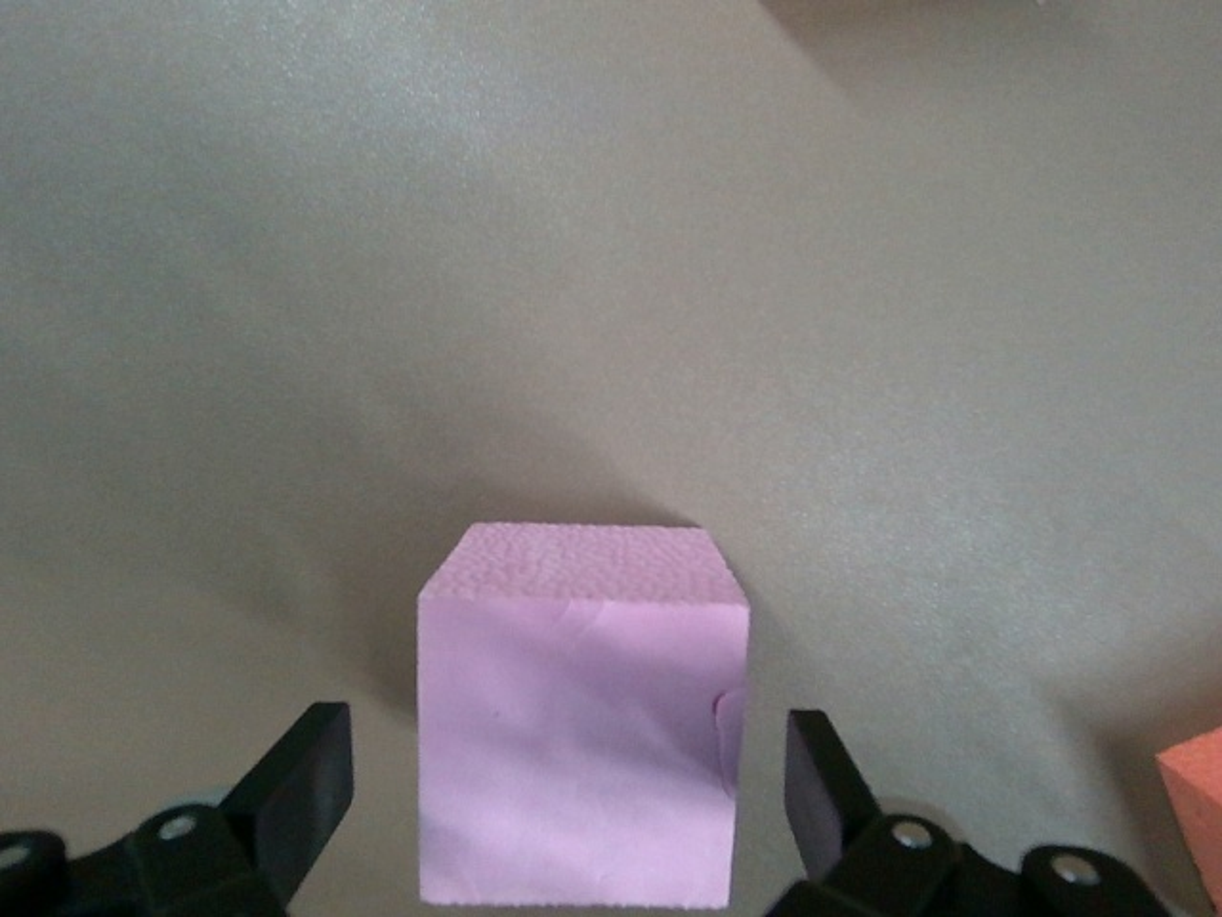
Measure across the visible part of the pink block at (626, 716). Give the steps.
True size ~ 6.0 cm
Edge pixels: (419, 713), (742, 718)
Size in pixels = sqrt((742 - 419)**2 + (718 - 713)**2) = 323 px
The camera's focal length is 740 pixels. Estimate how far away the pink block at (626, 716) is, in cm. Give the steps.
Distance from the camera = focal length * true size / size in pixels = 740 * 6.0 / 323 = 13.7 cm
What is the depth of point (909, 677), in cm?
19.7
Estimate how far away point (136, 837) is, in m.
0.10
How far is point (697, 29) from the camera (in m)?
0.18
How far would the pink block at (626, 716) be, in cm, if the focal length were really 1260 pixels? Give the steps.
Distance from the camera = focal length * true size / size in pixels = 1260 * 6.0 / 323 = 23.4 cm
